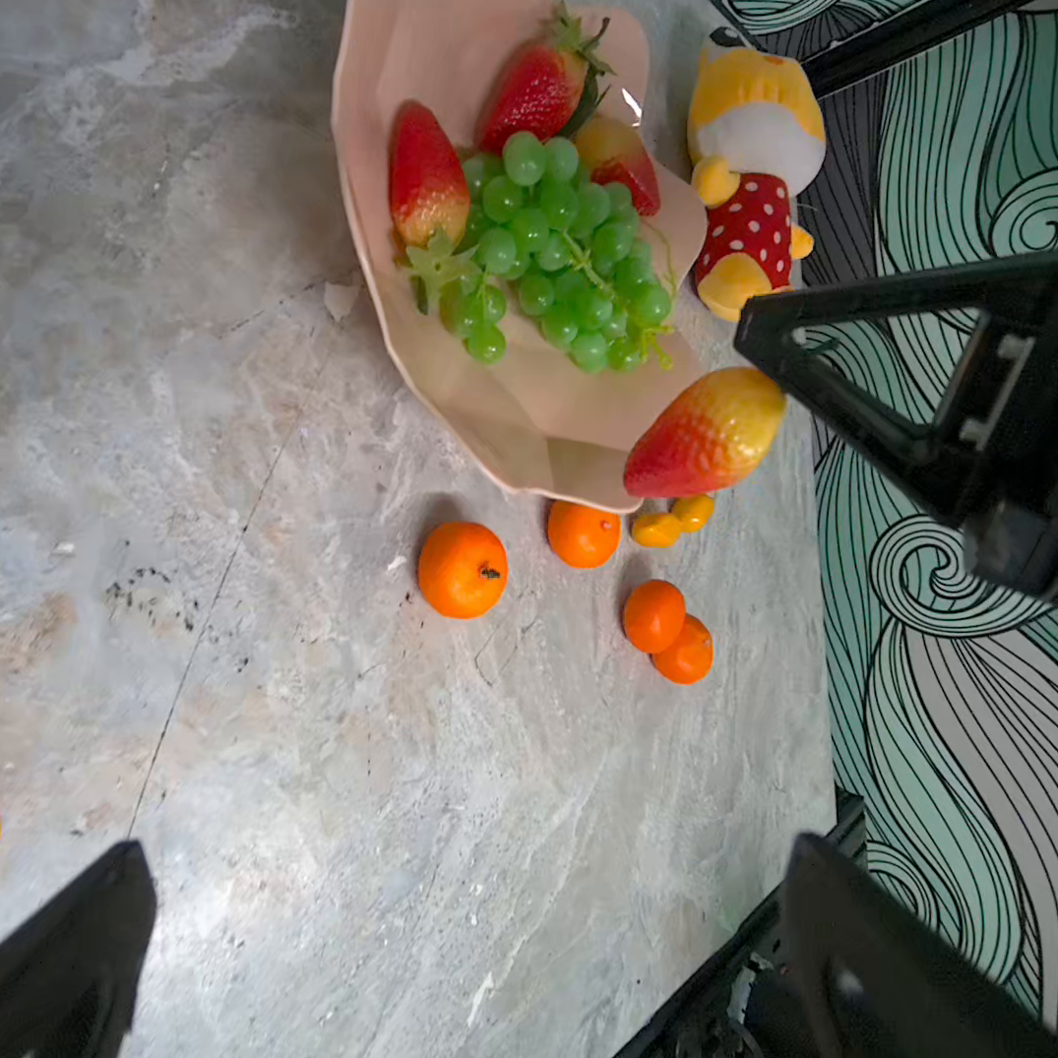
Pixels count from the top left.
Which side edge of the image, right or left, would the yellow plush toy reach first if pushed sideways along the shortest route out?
right
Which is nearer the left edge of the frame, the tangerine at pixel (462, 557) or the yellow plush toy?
the tangerine
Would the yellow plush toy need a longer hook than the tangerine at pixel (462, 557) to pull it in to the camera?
yes
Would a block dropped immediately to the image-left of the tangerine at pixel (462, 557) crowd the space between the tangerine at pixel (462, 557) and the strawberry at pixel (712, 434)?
no
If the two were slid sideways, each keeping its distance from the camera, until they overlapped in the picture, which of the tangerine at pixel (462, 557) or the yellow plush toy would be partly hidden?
the yellow plush toy
